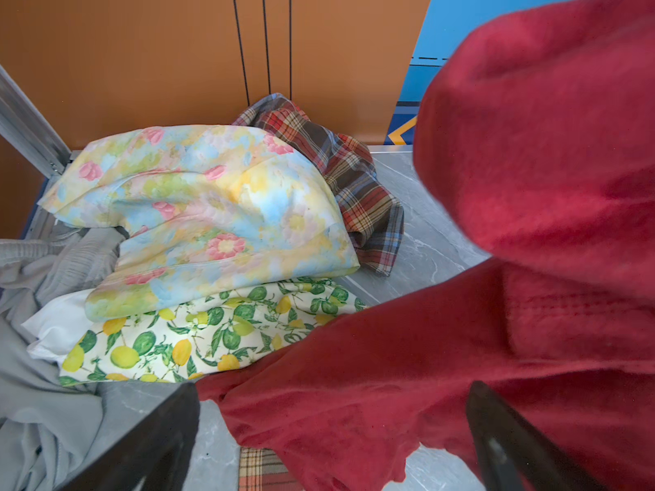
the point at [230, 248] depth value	32.9 cm.
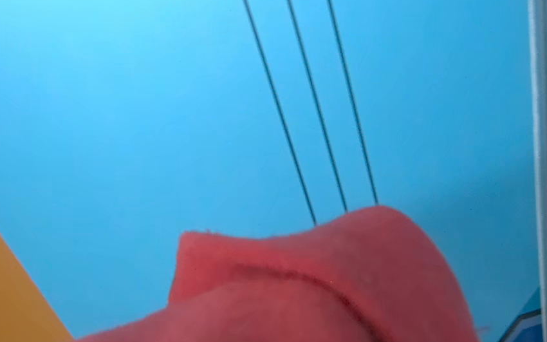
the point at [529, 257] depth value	52.2 cm.
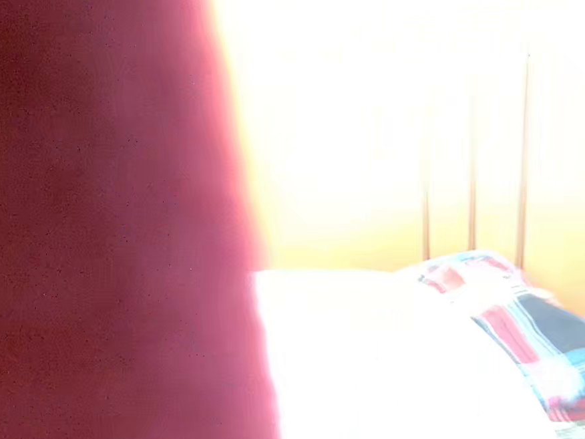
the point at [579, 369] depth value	38.0 cm.
